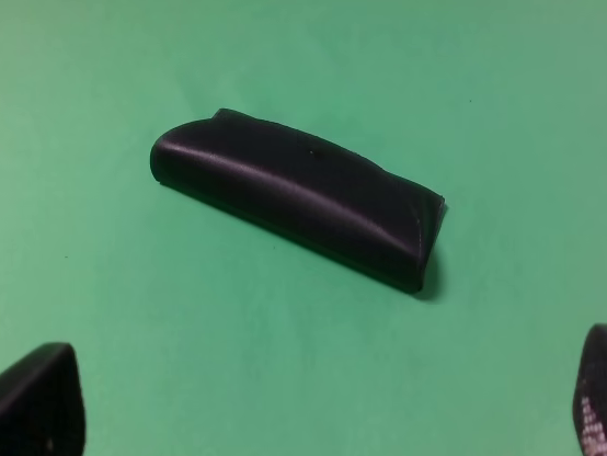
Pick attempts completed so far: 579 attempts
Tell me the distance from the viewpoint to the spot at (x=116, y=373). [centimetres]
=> 33.4
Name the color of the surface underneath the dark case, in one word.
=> Green
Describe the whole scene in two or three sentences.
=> A dark, slightly glossy case with a folded, pouch-like shape lies at an angle on a plain surface. Two black gripper fingertips show at the lower left and lower right corners. Nothing else is lying nearby.
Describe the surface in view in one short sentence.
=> It is a plain, flat green surface with a few tiny specks.
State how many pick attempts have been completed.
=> 579 attempts
